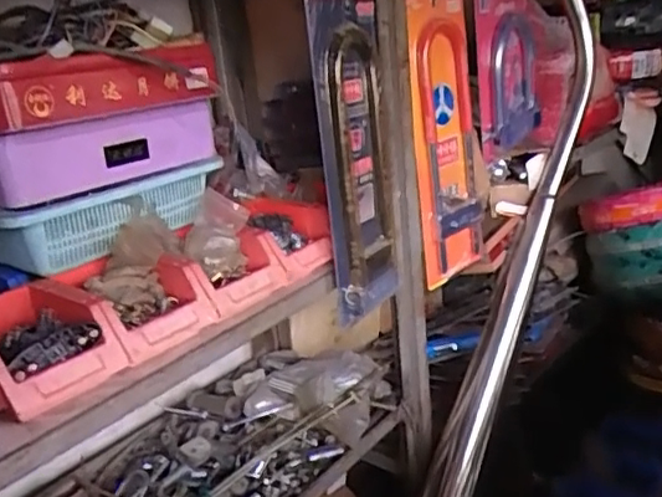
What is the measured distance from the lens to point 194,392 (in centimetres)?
111.2

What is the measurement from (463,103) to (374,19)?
26.8cm

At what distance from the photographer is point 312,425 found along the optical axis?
96.5 centimetres

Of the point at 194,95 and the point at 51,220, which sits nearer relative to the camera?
the point at 51,220

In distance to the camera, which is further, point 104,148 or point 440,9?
point 440,9

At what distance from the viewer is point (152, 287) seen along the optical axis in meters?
0.734

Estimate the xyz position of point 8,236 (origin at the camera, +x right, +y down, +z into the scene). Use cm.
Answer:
(-33.1, -1.2, 71.9)

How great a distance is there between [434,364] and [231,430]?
17.15 inches

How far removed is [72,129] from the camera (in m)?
0.700

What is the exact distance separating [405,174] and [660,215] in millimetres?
746

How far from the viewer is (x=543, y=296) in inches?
56.03

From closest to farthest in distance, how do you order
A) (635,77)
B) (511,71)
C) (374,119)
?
(374,119)
(511,71)
(635,77)

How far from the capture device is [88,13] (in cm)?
76.4

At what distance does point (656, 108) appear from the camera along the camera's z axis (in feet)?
5.548

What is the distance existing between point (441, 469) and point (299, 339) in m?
0.376

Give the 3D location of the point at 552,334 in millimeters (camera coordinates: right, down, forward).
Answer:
(457, 178, 1417)

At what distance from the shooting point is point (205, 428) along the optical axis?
39.50 inches

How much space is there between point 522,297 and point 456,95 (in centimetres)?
33.7

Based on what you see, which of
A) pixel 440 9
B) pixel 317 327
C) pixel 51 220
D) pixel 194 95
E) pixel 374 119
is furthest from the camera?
pixel 317 327

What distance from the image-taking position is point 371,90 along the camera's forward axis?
0.876 m

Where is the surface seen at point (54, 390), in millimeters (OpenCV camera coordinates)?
(-236, 121, 596)

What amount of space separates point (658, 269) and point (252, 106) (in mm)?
902

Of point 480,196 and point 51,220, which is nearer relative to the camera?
point 51,220
